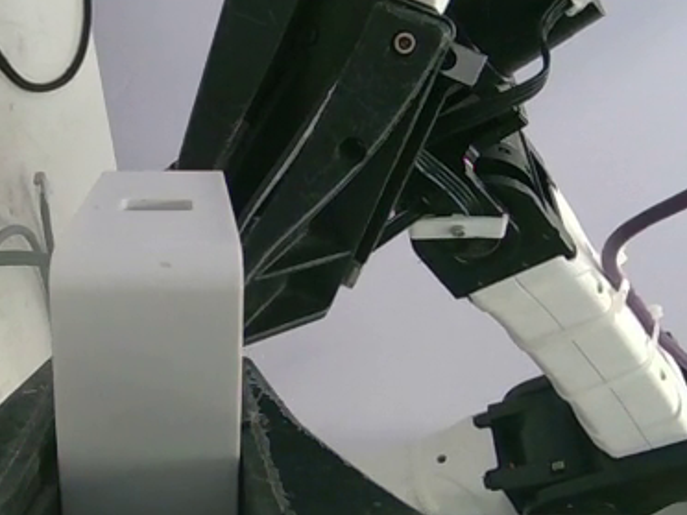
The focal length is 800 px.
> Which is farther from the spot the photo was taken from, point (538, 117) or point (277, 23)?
point (538, 117)
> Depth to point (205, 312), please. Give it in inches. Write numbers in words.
three inches
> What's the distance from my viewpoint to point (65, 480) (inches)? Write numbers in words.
four inches
